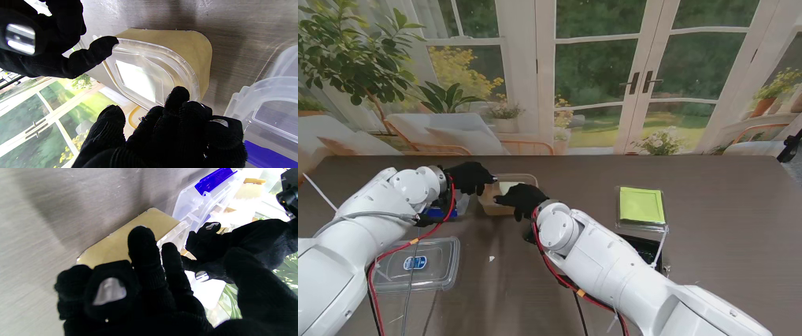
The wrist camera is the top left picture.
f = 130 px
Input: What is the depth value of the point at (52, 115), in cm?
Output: About 45.9 centimeters from the camera.
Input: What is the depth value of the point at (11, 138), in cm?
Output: About 42.2 centimeters from the camera.
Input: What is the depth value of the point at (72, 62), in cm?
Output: About 12.2 centimeters from the camera.
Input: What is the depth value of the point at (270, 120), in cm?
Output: About 14.4 centimeters from the camera.
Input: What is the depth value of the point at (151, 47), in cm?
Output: About 11.8 centimeters from the camera.
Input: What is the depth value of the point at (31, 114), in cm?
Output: About 49.9 centimeters from the camera.
